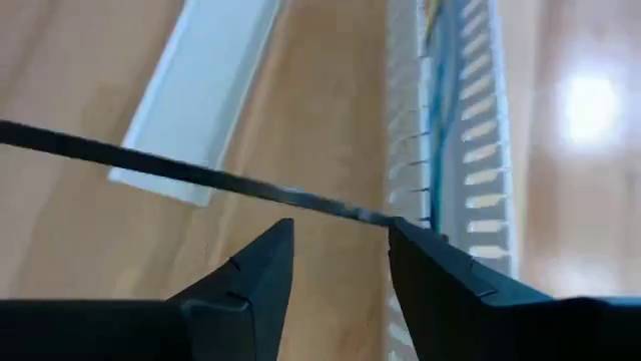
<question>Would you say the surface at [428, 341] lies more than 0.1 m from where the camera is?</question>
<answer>Nope</answer>
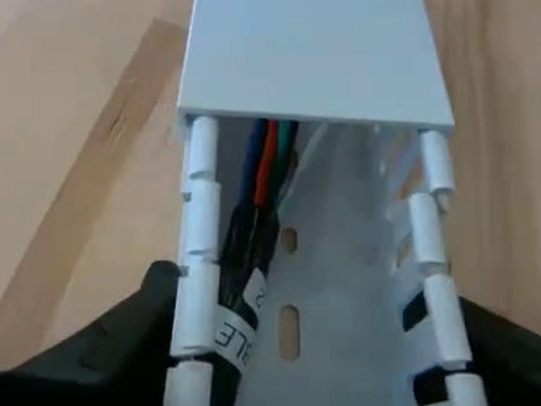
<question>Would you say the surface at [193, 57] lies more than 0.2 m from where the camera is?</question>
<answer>Nope</answer>
